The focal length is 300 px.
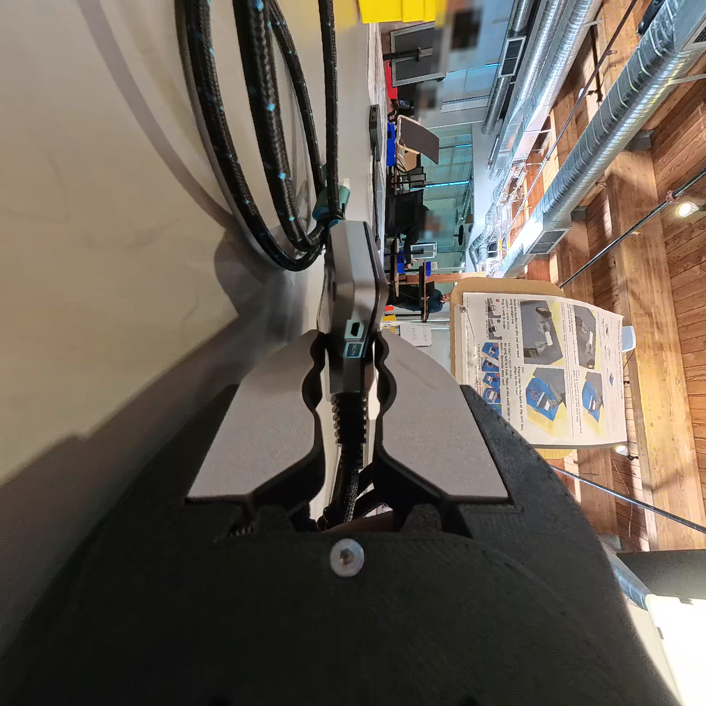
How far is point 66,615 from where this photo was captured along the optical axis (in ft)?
0.153

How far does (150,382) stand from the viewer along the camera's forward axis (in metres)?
0.080

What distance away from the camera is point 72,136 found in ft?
0.200

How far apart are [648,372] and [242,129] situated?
4005 mm

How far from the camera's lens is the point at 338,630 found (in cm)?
4.2

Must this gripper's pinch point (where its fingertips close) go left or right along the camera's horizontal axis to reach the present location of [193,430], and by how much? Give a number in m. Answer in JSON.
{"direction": "left", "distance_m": 0.041}

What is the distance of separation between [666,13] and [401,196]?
96.66 inches

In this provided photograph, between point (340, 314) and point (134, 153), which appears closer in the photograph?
point (134, 153)

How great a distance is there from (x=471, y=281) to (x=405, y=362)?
55.2cm

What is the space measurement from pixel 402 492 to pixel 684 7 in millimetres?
3469

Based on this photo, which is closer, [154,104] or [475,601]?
[475,601]

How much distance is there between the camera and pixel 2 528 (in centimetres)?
5.1

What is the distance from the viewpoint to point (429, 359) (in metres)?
0.107

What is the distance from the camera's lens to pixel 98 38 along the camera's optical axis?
0.066 m

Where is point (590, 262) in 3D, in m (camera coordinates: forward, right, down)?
(3.291, 2.637, -1.003)

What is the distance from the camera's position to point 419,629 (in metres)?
0.042

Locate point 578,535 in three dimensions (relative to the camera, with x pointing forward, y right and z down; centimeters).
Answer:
(5.6, 4.3, 3.5)

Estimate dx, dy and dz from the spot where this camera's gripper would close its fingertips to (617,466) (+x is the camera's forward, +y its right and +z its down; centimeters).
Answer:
(349.9, 326.0, 140.4)

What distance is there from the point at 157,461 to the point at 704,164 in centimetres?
437.5

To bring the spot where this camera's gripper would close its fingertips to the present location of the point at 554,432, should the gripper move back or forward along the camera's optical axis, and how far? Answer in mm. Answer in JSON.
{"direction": "forward", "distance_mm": 393}

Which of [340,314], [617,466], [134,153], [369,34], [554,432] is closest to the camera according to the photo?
[134,153]

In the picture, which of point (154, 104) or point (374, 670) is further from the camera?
point (154, 104)

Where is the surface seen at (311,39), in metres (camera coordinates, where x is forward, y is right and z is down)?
(0.201, -0.028, -0.213)

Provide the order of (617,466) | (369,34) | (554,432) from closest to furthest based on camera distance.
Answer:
(369,34), (554,432), (617,466)

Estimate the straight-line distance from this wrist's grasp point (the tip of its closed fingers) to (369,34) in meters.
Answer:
0.554

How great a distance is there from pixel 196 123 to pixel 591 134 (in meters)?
4.171

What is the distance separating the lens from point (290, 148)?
0.547ft
